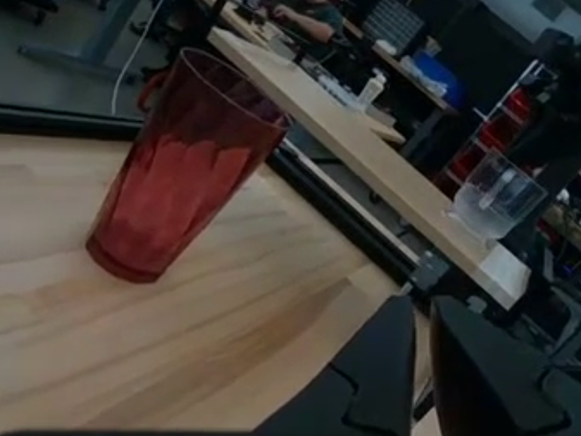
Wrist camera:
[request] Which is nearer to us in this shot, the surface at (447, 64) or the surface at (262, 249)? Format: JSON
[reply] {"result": "surface at (262, 249)"}
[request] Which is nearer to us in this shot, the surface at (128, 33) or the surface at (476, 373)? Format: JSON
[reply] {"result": "surface at (476, 373)"}
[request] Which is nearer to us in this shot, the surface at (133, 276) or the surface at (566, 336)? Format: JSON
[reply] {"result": "surface at (133, 276)"}
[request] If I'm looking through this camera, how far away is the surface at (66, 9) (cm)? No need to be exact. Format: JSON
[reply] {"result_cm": 385}
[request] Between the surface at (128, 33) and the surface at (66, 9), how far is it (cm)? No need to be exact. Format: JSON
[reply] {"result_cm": 59}
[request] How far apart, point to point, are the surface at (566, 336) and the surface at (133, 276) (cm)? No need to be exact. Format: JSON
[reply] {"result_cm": 250}
